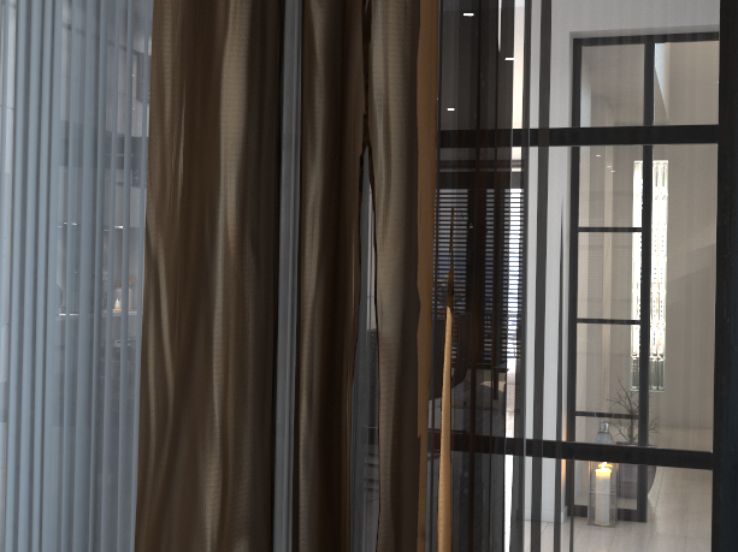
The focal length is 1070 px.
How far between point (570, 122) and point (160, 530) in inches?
35.7

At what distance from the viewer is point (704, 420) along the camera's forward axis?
1.69 metres

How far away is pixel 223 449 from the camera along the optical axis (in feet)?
4.98

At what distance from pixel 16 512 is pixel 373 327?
70cm

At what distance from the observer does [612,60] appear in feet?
5.68

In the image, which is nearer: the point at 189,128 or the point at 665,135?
the point at 189,128

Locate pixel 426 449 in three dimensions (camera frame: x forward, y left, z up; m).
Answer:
(1.50, -0.08, -0.24)

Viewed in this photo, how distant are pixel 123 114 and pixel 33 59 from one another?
0.61ft

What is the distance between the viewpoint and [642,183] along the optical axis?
5.63 feet

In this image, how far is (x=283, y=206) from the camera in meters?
1.62

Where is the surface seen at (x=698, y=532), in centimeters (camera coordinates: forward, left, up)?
(169, -52, -40)

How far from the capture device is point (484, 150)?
152 cm

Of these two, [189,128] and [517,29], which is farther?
[517,29]

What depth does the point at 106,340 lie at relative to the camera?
5.57ft

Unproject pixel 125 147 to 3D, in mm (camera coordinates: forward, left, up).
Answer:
(1684, 386, 205)

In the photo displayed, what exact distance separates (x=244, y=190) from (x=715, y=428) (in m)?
0.82

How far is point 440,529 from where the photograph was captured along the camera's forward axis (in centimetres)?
150

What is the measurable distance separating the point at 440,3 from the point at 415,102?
0.53 ft

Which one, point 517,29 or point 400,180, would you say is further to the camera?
point 517,29

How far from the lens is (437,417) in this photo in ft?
5.03

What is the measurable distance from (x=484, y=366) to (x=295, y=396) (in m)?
0.27
